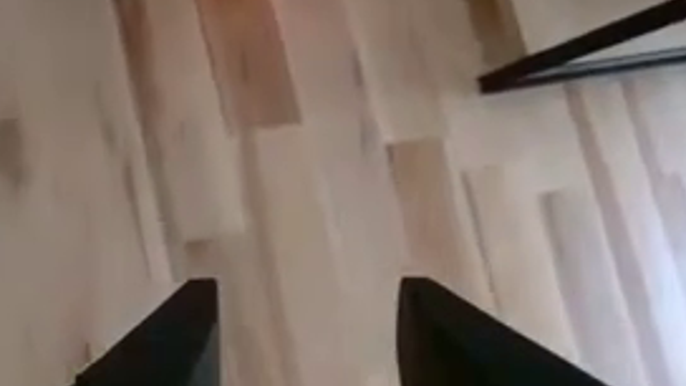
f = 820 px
Q: Depth comparison between the surface at (11, 276) and the surface at (518, 185): which is farther?
A: My answer is the surface at (518, 185).
Q: Which of the two, the surface at (624, 64) or the surface at (306, 18), is further from the camera?
A: The surface at (624, 64), by depth.
Q: Roughly how far is the surface at (306, 18) from the surface at (11, 276) in the actual scene?
A: About 20.9 centimetres apart.
Q: How far is the surface at (258, 344) from me, looking through this camera?
A: Depth: 40.4 centimetres.
